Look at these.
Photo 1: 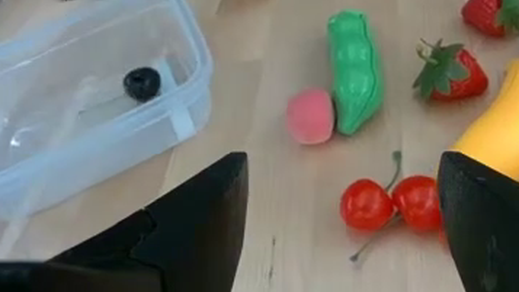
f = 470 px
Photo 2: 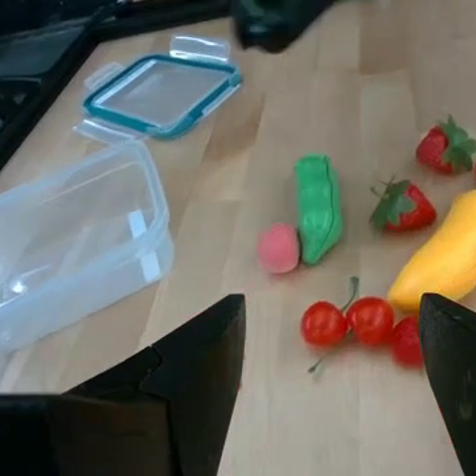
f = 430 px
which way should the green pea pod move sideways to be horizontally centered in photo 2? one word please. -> left
